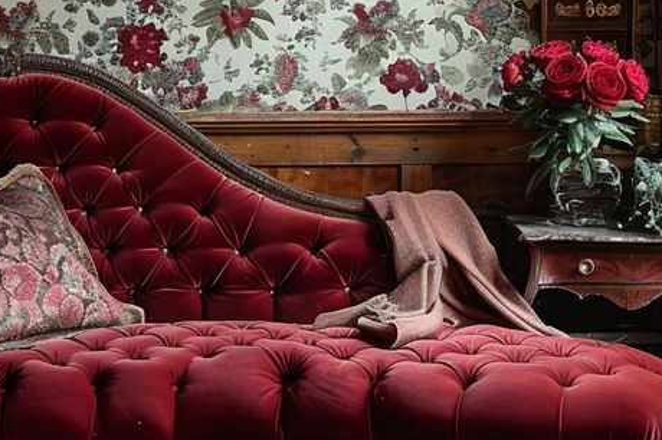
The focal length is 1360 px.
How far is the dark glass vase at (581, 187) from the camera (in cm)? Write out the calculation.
Endpoints: (550, 191), (622, 191)
Physical span ≈ 19.6 cm
Span in pixels = 622 - 550 = 72 px
Depth = focal length · physical span / span in pixels = 1360 · 19.6 / 72 = 370.2 cm
